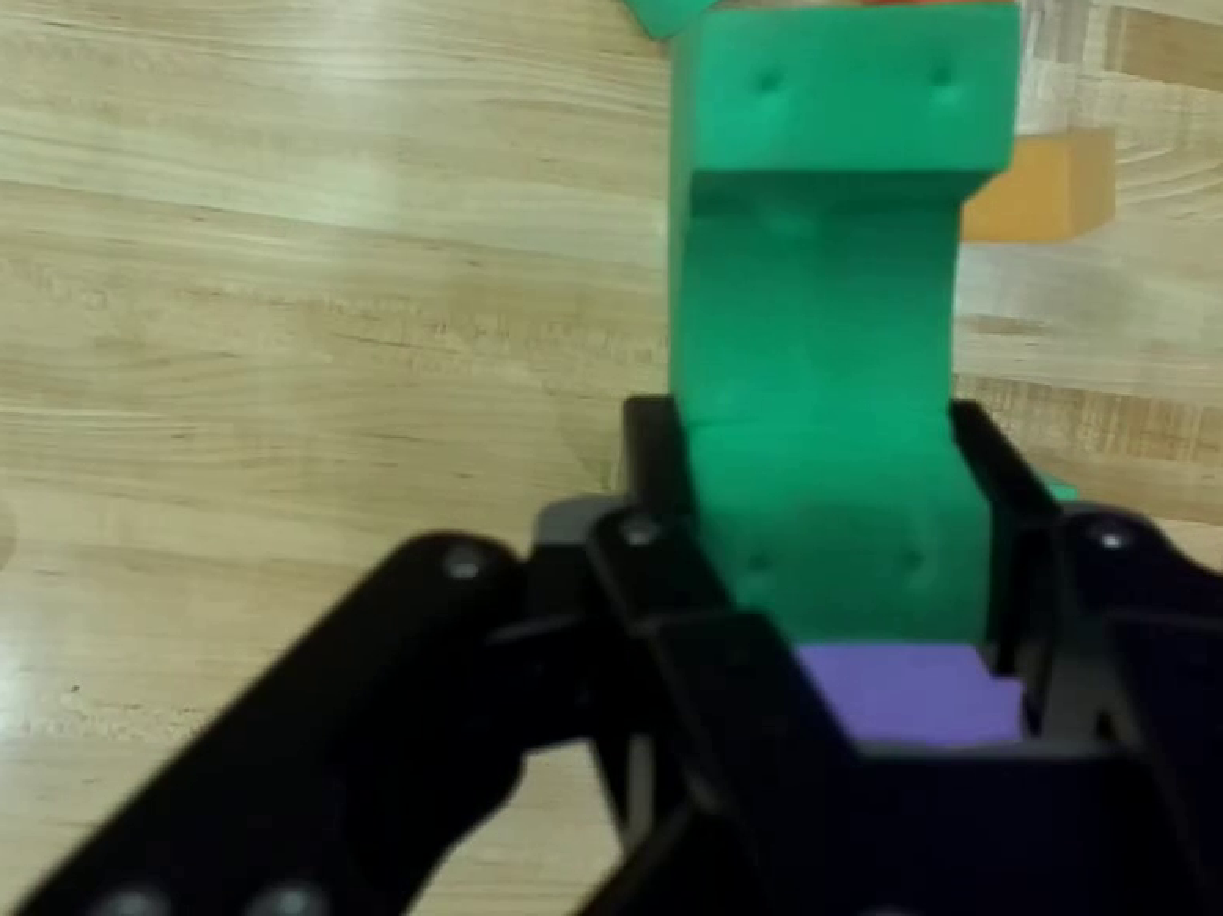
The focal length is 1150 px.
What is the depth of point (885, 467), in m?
0.15
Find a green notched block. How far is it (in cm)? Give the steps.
Position in the image: (846, 104)
Edge pixels: (835, 639), (846, 7)
Size in pixels = √((846 − 835)² + (639 − 7)²) = 632 px
Real size ≈ 7.7 cm
Distance = focal length × real size ÷ size in pixels = 1150 × 7.7 ÷ 632 = 14.0 cm
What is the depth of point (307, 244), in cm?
42.8
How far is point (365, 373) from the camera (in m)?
0.44
